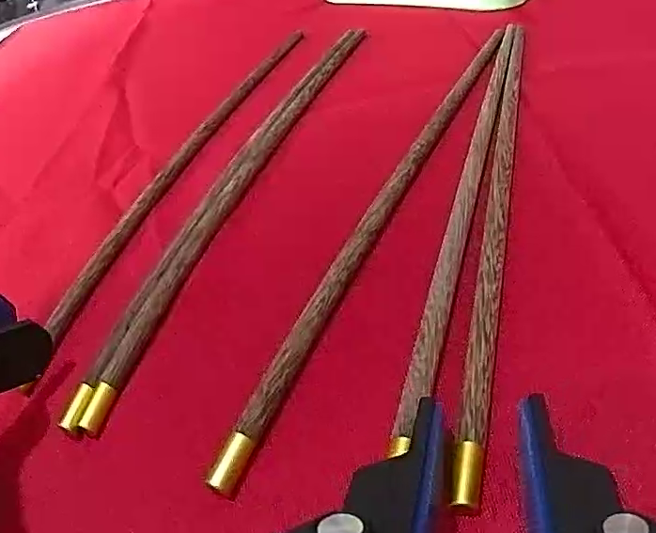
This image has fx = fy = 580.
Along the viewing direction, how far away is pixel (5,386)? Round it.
15 centimetres
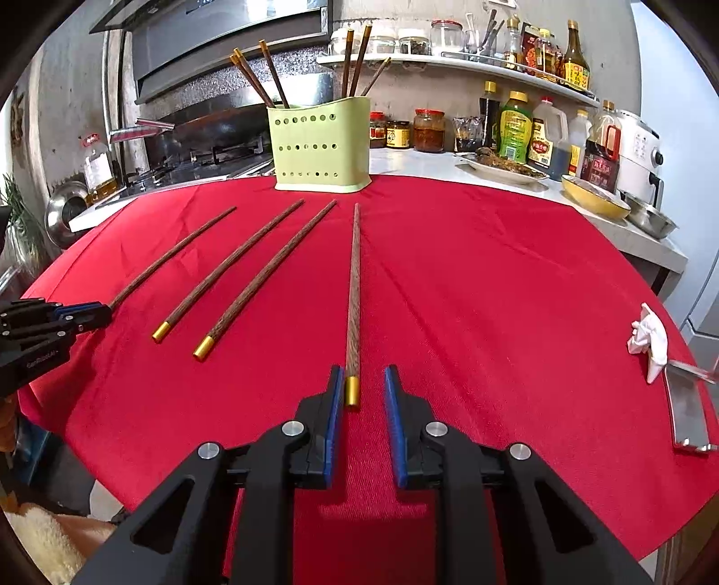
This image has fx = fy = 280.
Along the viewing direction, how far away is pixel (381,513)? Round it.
9 centimetres
